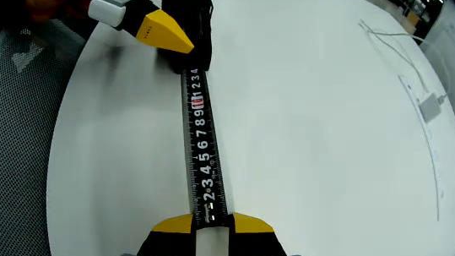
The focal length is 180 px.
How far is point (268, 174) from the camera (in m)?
0.133
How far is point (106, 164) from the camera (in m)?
0.141
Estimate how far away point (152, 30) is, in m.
0.129
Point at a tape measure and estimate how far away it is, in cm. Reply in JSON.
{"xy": [204, 174], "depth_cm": 11.6}
